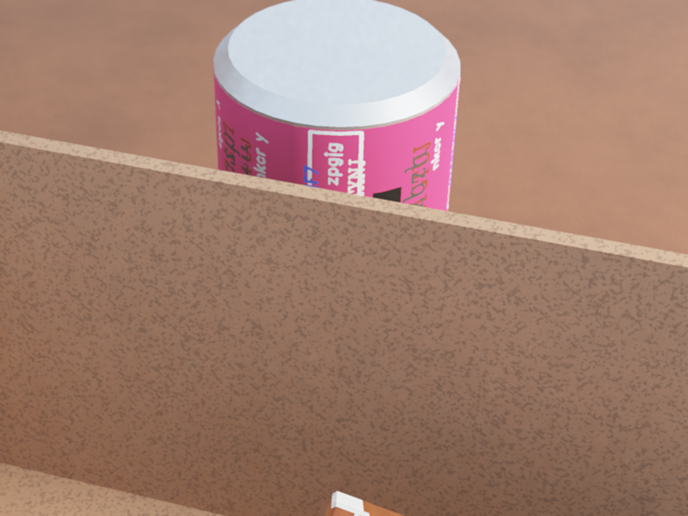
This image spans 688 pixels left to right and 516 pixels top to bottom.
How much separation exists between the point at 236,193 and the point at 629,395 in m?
0.10

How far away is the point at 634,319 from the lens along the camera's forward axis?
0.940 ft

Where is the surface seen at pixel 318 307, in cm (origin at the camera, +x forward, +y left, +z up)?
(31.0, 0.6, -1.2)

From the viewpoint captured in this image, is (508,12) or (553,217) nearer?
(553,217)

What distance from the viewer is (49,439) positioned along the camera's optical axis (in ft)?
1.21

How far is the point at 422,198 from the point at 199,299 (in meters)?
0.07

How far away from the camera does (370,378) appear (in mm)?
320

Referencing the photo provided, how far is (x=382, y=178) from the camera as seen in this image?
1.085 ft

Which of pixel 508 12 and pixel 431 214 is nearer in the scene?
pixel 431 214

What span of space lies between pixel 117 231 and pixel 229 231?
3.0cm

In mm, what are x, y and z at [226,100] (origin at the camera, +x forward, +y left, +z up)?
(333, 31, 41)

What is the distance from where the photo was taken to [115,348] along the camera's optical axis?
33.8 cm

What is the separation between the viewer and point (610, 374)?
0.977ft

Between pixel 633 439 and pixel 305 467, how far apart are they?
0.293ft

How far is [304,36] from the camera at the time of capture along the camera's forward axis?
0.35 metres

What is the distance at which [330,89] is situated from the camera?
1.065 ft

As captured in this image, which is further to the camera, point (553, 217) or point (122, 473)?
point (553, 217)

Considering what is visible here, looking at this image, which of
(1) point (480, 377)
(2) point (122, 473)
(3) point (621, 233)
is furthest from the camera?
(3) point (621, 233)

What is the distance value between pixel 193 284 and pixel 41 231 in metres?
0.04

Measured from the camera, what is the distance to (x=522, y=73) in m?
0.57

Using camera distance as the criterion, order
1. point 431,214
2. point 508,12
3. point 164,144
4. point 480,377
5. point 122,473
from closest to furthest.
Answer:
point 431,214 → point 480,377 → point 122,473 → point 164,144 → point 508,12

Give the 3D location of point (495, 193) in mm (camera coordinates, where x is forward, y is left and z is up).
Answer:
(502, -59, 25)

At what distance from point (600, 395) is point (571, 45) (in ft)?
1.07
